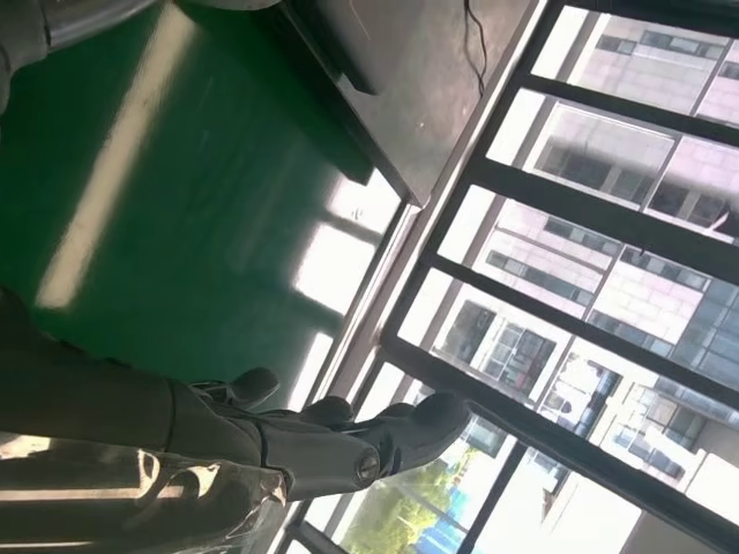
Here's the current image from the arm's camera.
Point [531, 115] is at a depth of 247 cm.
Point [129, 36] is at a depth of 28 cm.
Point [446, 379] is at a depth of 243 cm.
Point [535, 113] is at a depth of 247 cm.
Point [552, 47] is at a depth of 248 cm.
